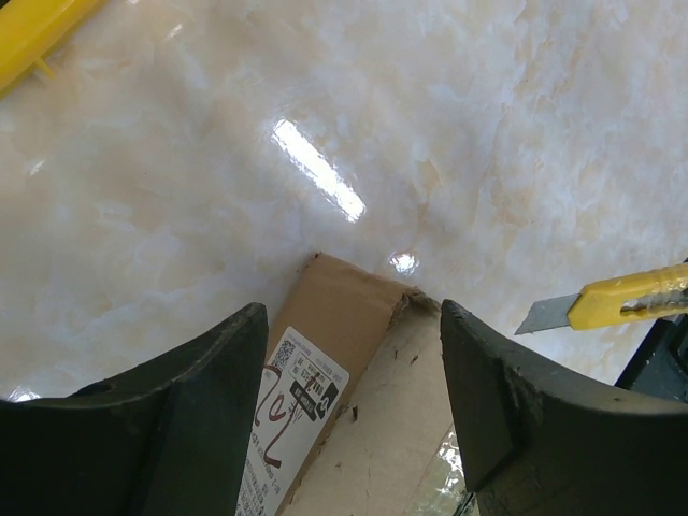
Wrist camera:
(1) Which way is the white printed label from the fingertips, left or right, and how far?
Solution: left: 2.0 cm
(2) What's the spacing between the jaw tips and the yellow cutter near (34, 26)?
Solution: approx. 13.8 cm
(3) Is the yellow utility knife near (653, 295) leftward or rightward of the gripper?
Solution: right
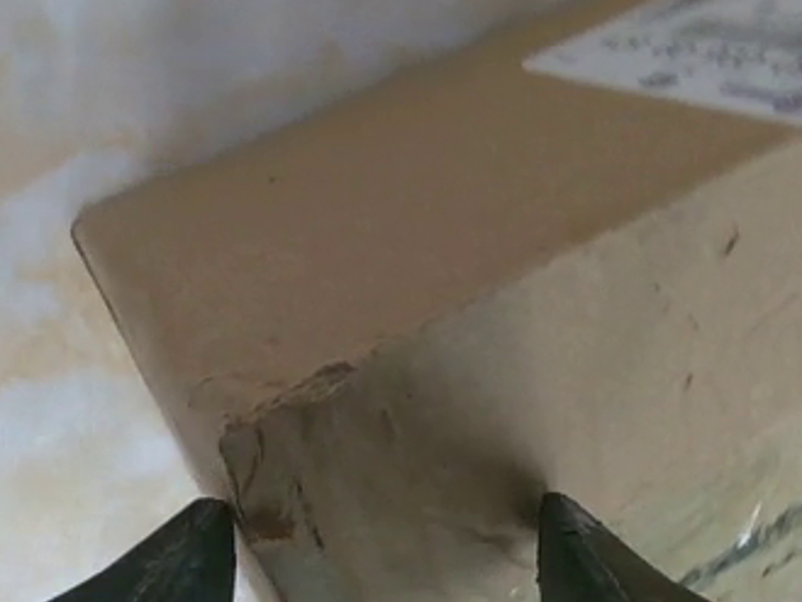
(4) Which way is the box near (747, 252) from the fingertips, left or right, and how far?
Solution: right: 5.6 cm
